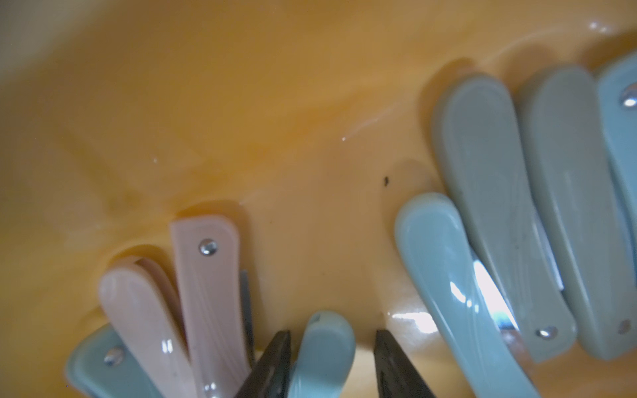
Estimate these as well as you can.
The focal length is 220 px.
* **camera-to-spot at pixel x=201, y=355 distance (cm):** 8.0
* **depth at the spot at pixel x=237, y=313 (cm):** 8.0
* **the spot at pixel x=490, y=229 camera range (cm):** 7.4
* **Distance (the spot at pixel x=266, y=285, the spot at pixel x=505, y=100) (cm):** 9.8
* **the spot at pixel x=266, y=285 range from camera (cm):** 8.6
* **the spot at pixel x=505, y=100 distance from lens (cm):** 6.7
* **est. distance the spot at pixel x=574, y=280 to the spot at pixel x=201, y=355 (cm):** 13.2
* **measured depth of the spot at pixel x=574, y=280 (cm):** 7.5
